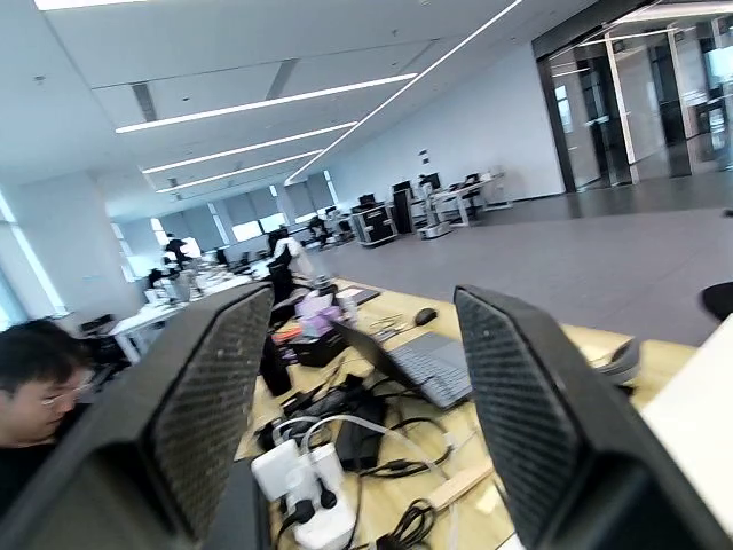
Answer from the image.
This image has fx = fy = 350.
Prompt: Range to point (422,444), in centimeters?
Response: Approximately 68.1 centimeters

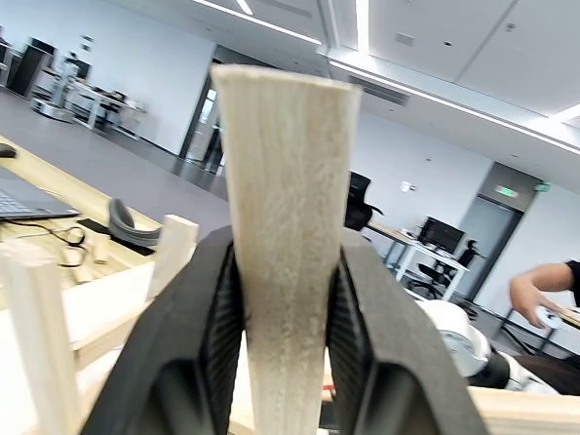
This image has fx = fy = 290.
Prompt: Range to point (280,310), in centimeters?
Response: Approximately 7.4 centimeters

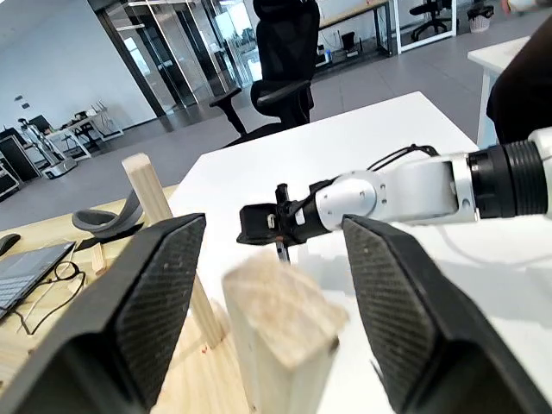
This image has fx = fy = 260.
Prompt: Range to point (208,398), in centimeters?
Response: Approximately 25.7 centimeters

